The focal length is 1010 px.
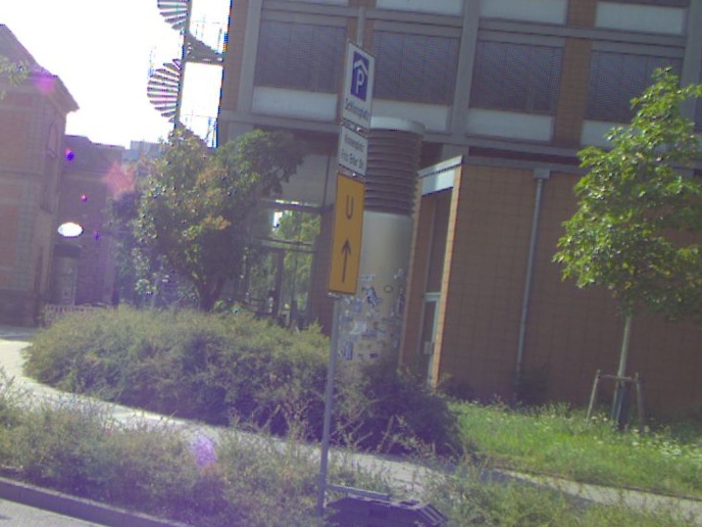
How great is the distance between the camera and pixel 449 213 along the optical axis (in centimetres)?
2401

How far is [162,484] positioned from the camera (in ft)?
26.0

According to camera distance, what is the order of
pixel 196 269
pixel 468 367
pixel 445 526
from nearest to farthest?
pixel 445 526 → pixel 468 367 → pixel 196 269

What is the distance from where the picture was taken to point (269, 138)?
97.2 feet

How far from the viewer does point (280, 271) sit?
34.6 meters

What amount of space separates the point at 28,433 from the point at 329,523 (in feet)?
9.27

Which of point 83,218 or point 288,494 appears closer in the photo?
point 288,494

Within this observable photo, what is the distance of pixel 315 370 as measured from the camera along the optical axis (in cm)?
1407

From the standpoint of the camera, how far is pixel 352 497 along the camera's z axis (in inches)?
305

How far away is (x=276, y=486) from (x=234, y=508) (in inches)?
19.1

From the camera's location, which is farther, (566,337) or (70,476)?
(566,337)

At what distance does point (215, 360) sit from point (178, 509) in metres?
7.00

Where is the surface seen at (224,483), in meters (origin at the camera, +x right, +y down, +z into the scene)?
(-0.98, 1.67, 7.85)

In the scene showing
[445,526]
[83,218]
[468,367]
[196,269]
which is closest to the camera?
[445,526]

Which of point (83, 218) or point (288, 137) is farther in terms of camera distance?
point (83, 218)

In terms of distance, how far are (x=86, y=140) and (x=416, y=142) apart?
64.4 m

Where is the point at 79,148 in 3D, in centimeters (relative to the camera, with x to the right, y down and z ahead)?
(-2044, -848, 7461)

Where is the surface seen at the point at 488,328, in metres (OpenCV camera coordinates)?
(2.63, 1.27, 21.31)

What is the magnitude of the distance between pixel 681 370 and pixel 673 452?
657cm

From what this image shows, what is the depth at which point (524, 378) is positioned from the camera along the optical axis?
2113cm

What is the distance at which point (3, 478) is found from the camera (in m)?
8.23

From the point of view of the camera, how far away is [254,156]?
29.2 m

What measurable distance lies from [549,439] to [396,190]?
3797mm
